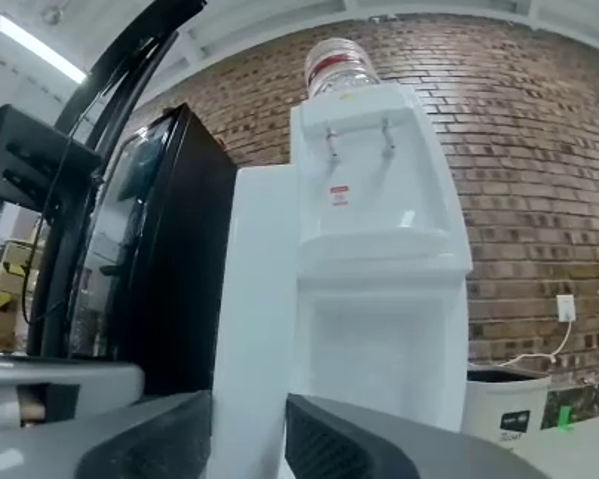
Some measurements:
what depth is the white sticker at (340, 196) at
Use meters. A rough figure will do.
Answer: 0.45 m.
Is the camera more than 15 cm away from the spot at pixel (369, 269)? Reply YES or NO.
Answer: YES.
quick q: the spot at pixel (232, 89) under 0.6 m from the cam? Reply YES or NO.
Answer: NO.
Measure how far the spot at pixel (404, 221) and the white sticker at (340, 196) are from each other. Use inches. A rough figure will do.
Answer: 5 in.
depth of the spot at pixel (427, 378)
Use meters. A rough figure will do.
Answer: 0.26 m.
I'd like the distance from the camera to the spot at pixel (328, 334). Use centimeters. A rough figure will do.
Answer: 32 cm.
